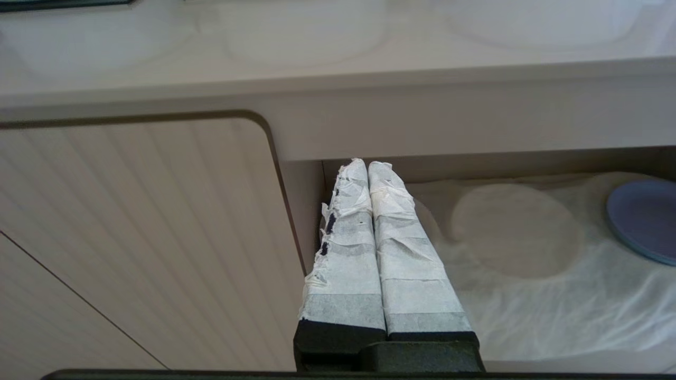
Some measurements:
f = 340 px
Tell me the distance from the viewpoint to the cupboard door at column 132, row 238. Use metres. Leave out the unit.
0.445
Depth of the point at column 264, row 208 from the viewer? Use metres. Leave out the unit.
0.405
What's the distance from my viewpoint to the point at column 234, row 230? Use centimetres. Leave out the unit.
43.2
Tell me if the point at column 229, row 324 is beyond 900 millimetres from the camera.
No.
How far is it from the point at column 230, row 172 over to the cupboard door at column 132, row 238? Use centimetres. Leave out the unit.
19.1
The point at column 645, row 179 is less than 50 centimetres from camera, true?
No.
